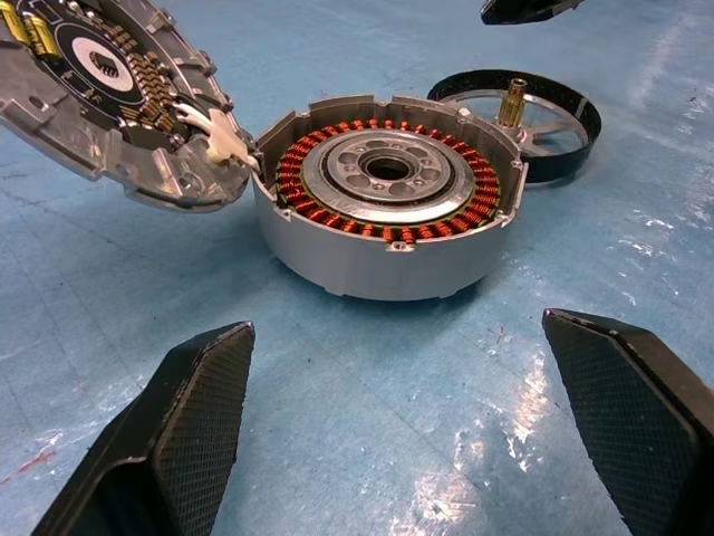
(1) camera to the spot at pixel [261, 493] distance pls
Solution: 10.1 centimetres
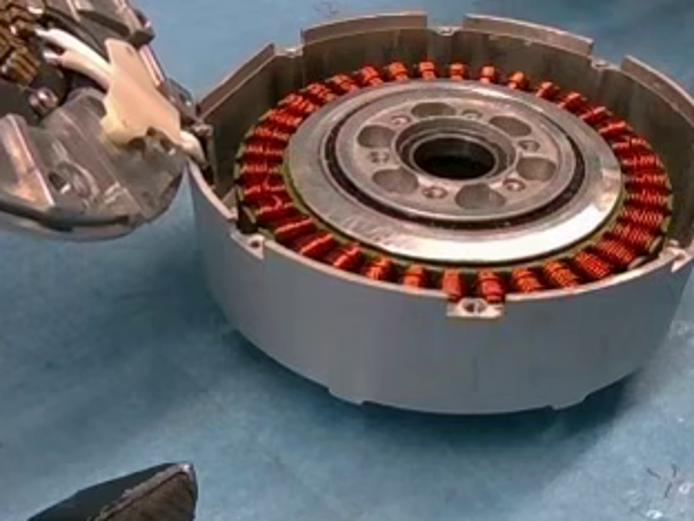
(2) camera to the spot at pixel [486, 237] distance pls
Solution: 14.0 centimetres
